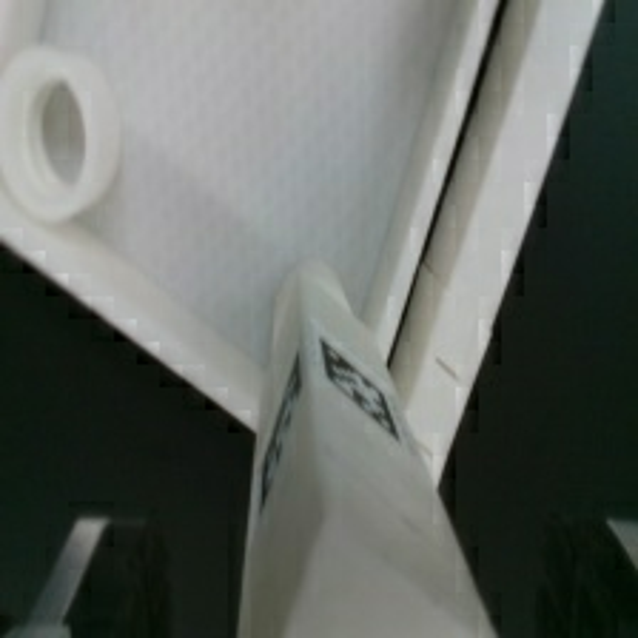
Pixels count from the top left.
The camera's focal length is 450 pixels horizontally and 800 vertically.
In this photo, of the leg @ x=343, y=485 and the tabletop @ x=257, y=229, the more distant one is the tabletop.
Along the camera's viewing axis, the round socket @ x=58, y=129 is 17.2 centimeters out.
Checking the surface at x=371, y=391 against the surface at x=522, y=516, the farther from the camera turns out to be the surface at x=522, y=516.
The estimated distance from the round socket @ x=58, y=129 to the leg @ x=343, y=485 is 15.8 centimeters.
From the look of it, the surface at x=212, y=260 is 18.5 centimeters from the camera.
